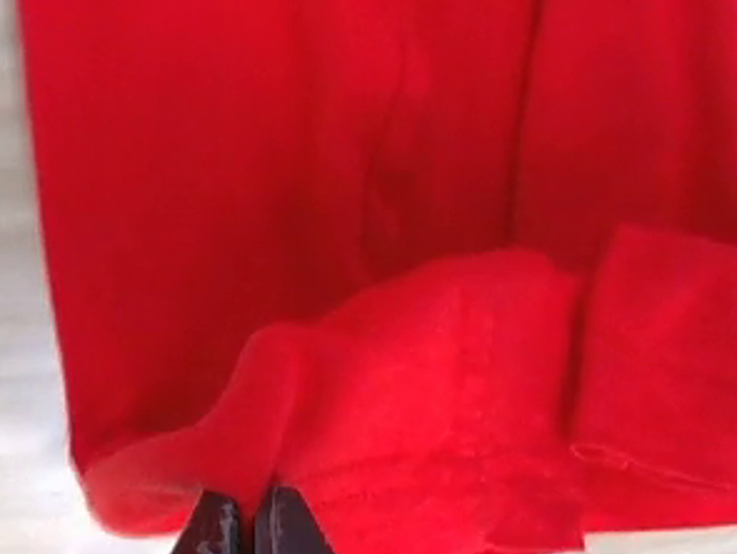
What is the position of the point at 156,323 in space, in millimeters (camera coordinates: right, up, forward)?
(-59, -13, 269)

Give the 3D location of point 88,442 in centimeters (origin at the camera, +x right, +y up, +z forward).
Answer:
(-7.9, -4.6, 26.7)

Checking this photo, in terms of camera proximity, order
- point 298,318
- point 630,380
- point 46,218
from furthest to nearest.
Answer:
1. point 298,318
2. point 46,218
3. point 630,380

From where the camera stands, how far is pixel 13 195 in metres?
0.256

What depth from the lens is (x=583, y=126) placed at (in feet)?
0.963

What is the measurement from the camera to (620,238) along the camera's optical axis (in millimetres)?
239

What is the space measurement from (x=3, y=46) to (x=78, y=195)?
0.136ft

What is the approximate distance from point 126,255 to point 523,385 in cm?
11.3

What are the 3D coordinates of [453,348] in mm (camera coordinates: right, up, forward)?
(18, -15, 212)

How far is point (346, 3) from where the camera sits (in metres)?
0.267

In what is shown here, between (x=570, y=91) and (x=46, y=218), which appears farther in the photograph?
(x=570, y=91)

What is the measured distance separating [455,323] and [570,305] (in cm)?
3.1

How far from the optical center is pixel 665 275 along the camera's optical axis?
226 mm

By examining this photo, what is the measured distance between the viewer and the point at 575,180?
29.6cm

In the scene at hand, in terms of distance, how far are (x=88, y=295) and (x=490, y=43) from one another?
131mm

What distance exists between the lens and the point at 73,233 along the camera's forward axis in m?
0.260

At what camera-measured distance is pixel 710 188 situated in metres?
0.306

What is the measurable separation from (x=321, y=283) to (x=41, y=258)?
0.078 metres

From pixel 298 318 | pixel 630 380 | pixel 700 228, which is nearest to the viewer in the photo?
pixel 630 380

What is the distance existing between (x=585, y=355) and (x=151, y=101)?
128 millimetres

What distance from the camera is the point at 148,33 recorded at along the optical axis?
10.02 inches

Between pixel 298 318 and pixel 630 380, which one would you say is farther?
pixel 298 318

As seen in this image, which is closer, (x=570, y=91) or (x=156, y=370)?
(x=156, y=370)
